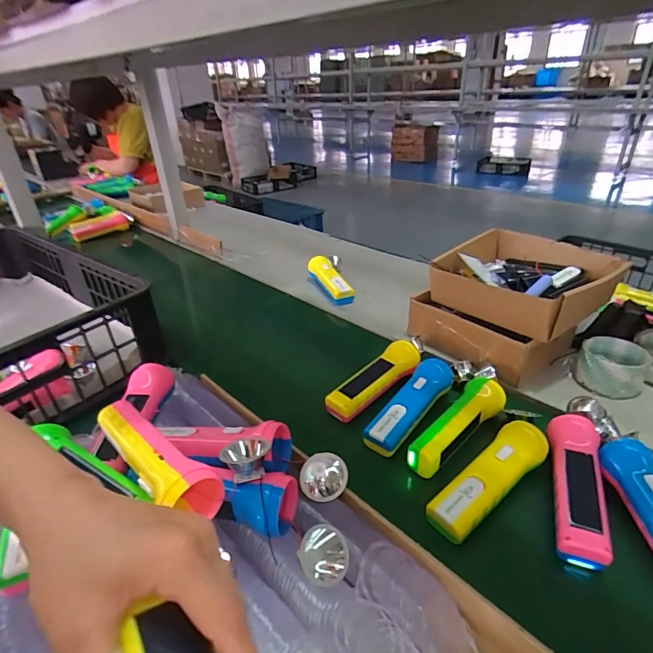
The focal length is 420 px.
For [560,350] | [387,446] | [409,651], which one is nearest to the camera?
[409,651]

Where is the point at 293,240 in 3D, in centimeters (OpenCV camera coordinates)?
(-9.6, -24.9, 120.3)

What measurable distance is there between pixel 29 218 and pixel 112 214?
44.8 centimetres

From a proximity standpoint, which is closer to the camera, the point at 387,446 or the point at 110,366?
the point at 387,446

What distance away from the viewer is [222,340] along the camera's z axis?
112.4 cm

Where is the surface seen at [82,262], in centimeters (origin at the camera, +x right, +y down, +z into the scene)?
(-44.0, -11.5, 75.1)

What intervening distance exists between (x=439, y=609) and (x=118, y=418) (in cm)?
32.3

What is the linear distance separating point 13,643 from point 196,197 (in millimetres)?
1456

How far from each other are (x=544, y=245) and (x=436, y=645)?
624 millimetres

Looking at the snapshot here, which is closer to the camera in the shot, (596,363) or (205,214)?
(596,363)

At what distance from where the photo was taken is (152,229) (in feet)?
4.330

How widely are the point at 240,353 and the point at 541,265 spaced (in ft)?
2.382

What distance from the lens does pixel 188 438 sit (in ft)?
1.394

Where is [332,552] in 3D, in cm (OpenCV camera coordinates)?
(0.5, 18.5, 34.0)

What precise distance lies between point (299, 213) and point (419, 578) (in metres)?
2.312

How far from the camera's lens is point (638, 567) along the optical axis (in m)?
0.400

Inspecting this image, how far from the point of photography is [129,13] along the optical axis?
37.5 cm

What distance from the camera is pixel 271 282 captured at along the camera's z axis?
0.963 m

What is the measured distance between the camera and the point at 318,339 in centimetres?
89.0

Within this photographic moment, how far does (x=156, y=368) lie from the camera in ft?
1.703

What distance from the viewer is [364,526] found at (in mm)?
374

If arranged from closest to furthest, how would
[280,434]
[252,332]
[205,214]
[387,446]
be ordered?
1. [280,434]
2. [387,446]
3. [252,332]
4. [205,214]

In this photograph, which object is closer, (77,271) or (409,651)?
(409,651)
